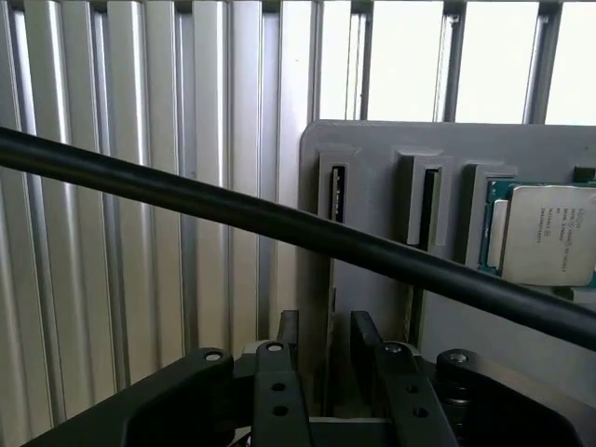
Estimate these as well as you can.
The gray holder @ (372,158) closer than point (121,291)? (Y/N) Y
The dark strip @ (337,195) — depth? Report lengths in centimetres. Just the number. 14.6
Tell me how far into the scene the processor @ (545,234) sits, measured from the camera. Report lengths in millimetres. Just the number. 149
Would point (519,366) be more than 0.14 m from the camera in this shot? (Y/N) Y
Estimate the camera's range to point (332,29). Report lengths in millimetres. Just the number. 161
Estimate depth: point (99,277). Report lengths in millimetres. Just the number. 190
